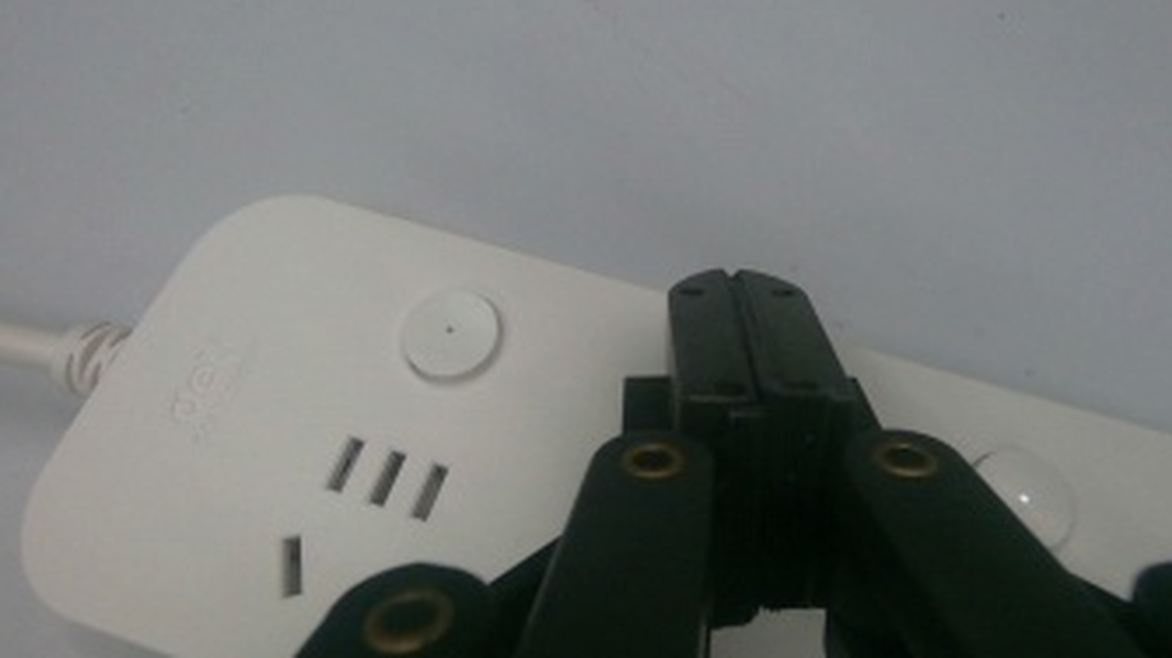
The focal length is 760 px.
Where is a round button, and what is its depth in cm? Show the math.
Pixel: (453, 327)
Endpoints: (404, 336), (498, 336)
Apparent size = 498 - 404 = 94 px
True size ≈ 1.4 cm
Depth = focal length · true size / apparent size = 760 · 1.4 / 94 = 11.3 cm
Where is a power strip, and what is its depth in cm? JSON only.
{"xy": [344, 421], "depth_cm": 10.6}
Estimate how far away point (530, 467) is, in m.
0.104
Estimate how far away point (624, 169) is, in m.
0.163
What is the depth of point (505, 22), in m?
0.181
